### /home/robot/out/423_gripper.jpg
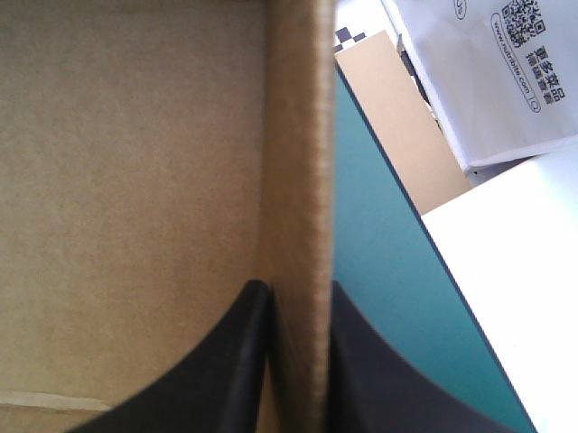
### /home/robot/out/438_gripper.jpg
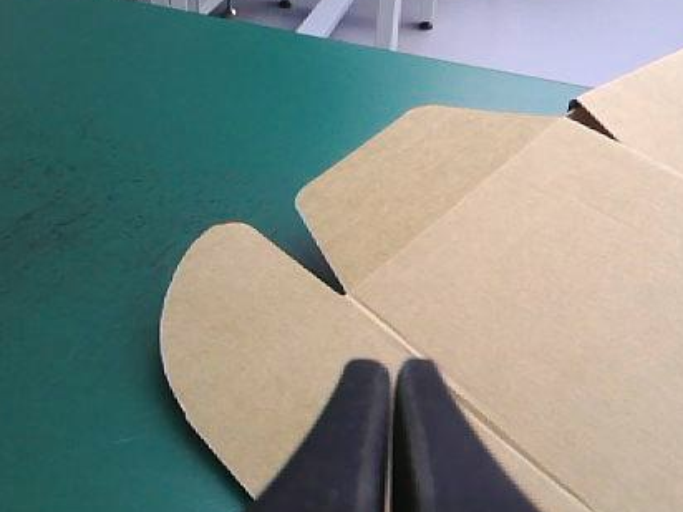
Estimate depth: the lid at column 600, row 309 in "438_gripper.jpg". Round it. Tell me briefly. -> 38 cm.
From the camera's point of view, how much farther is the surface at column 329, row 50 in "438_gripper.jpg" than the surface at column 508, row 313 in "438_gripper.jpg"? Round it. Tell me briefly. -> Something like 39 cm.
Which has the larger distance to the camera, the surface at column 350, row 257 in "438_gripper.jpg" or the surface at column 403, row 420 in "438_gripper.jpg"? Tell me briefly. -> The surface at column 350, row 257 in "438_gripper.jpg" is the more distant one.
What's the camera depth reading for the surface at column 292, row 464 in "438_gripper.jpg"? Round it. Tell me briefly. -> 9 cm, roughly.
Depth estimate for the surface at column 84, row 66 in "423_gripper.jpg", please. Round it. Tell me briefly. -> 16 cm, roughly.
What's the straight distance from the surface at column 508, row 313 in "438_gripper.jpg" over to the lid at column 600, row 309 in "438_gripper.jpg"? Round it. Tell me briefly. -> About 4 cm, straight-line.
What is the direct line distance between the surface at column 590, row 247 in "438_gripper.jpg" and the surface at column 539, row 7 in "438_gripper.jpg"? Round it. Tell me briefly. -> Looks like 192 cm.
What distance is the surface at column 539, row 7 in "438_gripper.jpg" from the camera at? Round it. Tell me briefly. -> That's 216 cm.
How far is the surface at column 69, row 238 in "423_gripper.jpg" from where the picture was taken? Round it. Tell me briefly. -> Looks like 16 cm.
